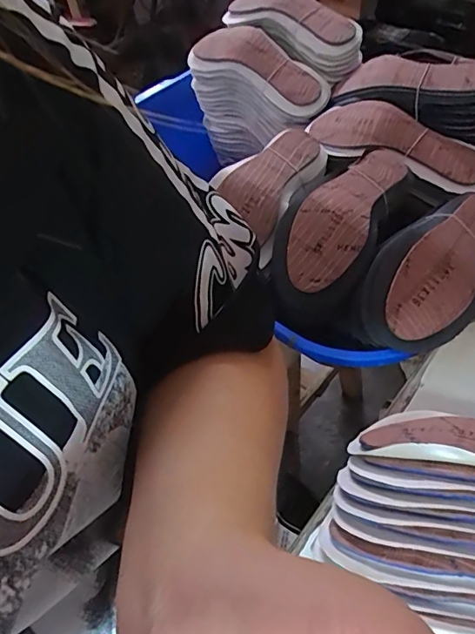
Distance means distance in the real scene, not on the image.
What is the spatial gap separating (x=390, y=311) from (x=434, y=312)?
0.042m

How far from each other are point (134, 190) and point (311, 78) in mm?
527

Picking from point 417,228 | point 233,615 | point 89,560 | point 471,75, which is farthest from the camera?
point 471,75

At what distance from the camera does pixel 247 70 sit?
0.710 meters

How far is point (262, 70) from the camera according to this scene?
2.319ft

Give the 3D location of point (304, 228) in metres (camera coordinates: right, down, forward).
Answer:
(0.070, -0.093, 0.513)

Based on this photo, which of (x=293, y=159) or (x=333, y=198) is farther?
(x=293, y=159)

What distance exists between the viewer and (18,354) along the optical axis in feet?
0.618

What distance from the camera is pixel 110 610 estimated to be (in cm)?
26.7

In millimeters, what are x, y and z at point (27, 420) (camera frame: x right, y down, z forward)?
(-82, 40, 190)

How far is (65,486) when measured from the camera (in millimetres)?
202

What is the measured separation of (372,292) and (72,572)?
35.8cm

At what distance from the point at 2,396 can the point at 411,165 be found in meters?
0.559

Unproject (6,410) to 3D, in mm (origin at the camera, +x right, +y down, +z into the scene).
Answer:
(-89, 36, 187)

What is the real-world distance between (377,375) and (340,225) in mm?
911

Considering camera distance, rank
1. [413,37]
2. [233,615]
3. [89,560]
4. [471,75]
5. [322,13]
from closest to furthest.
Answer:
[233,615] < [89,560] < [471,75] < [322,13] < [413,37]

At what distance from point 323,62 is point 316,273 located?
385 millimetres

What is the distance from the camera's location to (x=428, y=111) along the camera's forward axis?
2.034 feet

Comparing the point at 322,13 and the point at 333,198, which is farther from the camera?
the point at 322,13

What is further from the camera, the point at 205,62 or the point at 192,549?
the point at 205,62

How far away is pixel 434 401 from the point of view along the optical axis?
44.8cm

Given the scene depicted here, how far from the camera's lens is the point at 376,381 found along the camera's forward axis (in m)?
1.342

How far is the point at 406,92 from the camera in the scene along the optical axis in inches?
24.18
